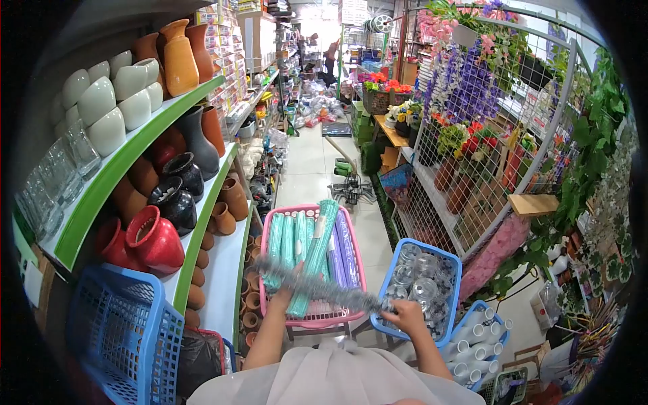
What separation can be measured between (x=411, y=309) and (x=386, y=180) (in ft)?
3.777

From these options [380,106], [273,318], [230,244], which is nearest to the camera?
[273,318]

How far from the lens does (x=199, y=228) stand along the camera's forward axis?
545 mm

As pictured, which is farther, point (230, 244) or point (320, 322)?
point (230, 244)

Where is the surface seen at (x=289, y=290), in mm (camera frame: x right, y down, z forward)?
(-92, 212, 449)

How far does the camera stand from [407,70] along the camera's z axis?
2.015 meters

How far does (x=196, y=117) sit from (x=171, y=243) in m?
0.442

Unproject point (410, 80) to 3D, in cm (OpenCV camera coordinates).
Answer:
(98.8, -145.8, 205.4)

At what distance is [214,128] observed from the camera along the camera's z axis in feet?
2.355

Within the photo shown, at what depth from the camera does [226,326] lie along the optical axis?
671 mm

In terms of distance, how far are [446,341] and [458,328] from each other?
19.9cm

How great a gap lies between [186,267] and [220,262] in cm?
49.5

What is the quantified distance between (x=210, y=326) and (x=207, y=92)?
3.089 feet

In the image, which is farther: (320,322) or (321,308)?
(321,308)

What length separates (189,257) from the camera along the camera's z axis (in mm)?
471

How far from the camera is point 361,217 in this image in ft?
6.426

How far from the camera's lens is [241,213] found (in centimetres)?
104.7

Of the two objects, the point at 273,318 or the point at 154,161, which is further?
the point at 154,161

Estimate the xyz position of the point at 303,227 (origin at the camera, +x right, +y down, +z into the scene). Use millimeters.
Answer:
(-94, 98, 757)

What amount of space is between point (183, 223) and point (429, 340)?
718 millimetres

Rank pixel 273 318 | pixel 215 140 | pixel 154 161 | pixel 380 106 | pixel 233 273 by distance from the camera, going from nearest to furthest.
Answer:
pixel 273 318
pixel 154 161
pixel 215 140
pixel 233 273
pixel 380 106

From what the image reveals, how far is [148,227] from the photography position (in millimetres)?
386

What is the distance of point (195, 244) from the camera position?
1.678 ft
